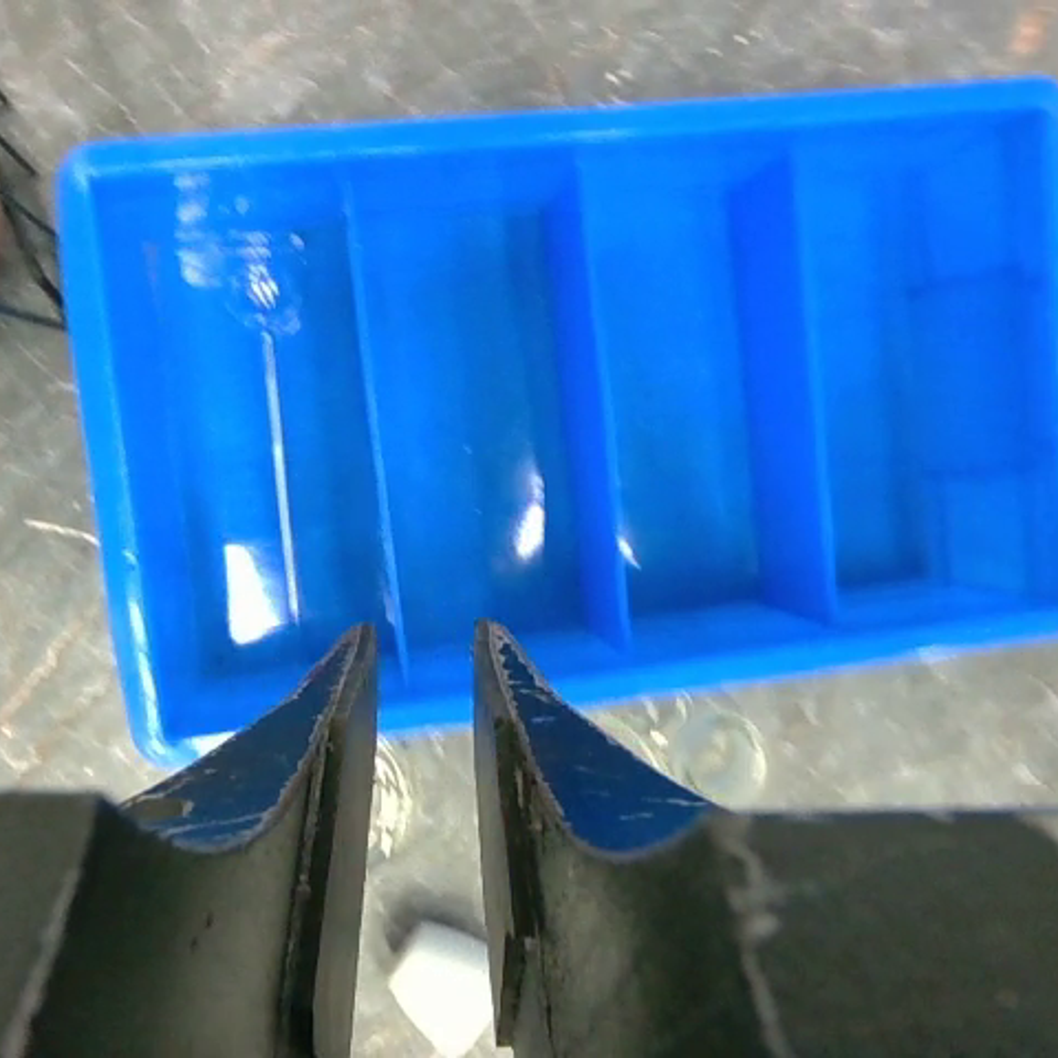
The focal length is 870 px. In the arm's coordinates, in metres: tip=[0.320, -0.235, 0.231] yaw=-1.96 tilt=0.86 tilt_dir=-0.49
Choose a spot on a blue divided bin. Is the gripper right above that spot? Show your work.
Blue divided bin: pixel (697, 395)
Where the gripper would land: (373, 563)
Gap right in the image ≈ 0.140 m
Gap up in the image ≈ 0.072 m
Image right, in the arm's axes = (cos(yaw), sin(yaw)) = (cos(-1.96), sin(-1.96)) = (-0.379, -0.925)
Image up, in the arm's axes = (-sin(yaw), cos(yaw)) = (0.925, -0.379)
Move = gap right * image right + gap up * image up = 0.140 * (-0.379, -0.925) + 0.072 * (0.925, -0.379) = (0.014, -0.157) m
Target = tip + move = (0.320, -0.235) + (0.014, -0.157) = (0.334, -0.392) m
Length of the move = sqrt(0.014^2 + (-0.157)^2) = 0.158 m
Lined up (within 0.02 m)? 0.158 >= 0.02, so no
